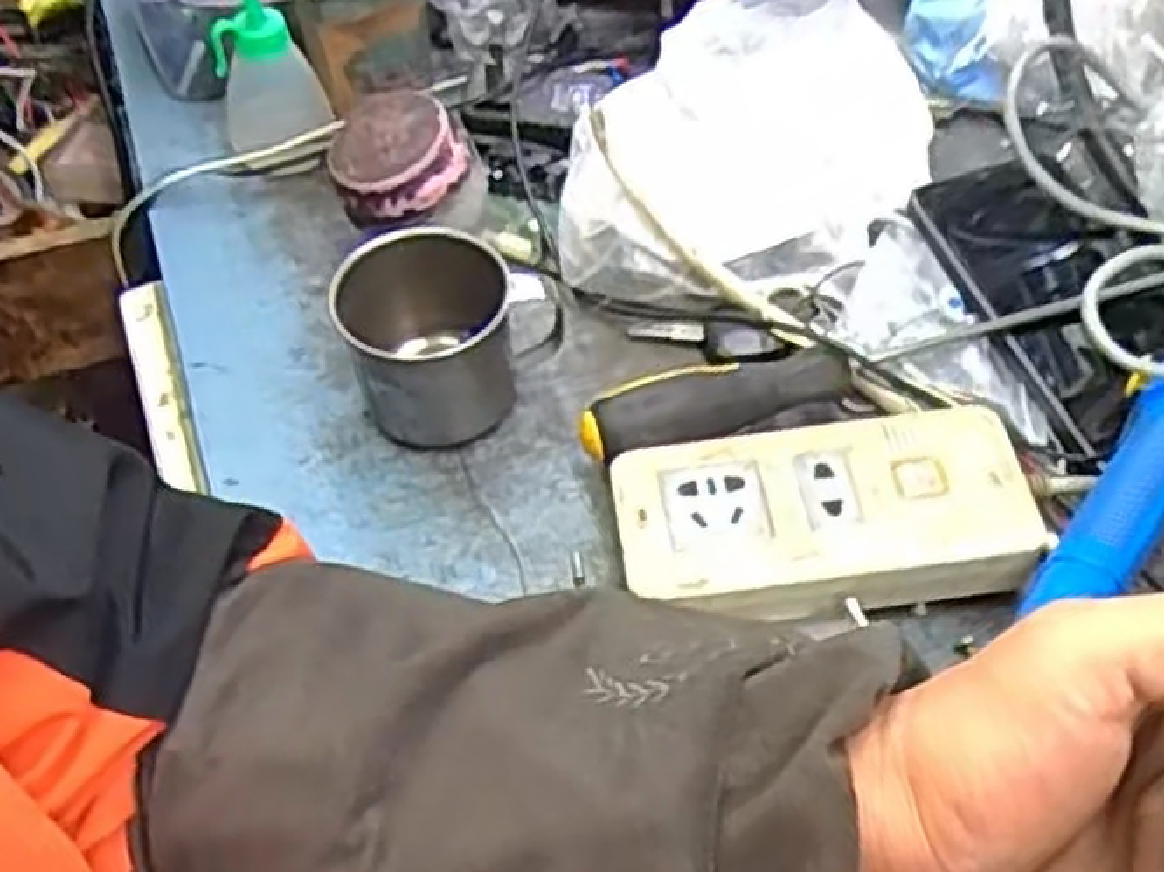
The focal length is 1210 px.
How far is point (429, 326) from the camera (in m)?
0.455
